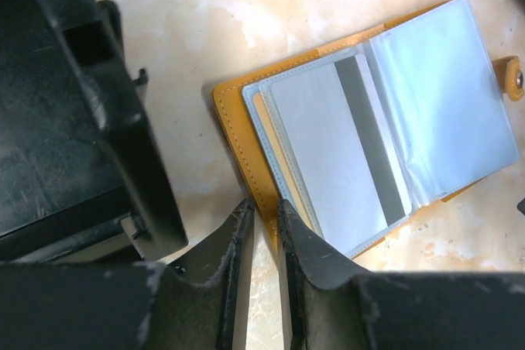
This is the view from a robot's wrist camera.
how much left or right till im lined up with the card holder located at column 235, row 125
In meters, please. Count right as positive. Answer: -0.012
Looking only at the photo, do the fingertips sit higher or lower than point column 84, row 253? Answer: higher
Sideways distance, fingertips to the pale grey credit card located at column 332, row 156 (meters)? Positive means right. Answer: 0.032
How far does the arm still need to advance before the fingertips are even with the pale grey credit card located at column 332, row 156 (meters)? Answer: 0.023
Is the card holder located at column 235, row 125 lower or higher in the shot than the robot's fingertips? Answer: higher
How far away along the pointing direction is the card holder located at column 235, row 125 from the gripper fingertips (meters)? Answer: 0.025
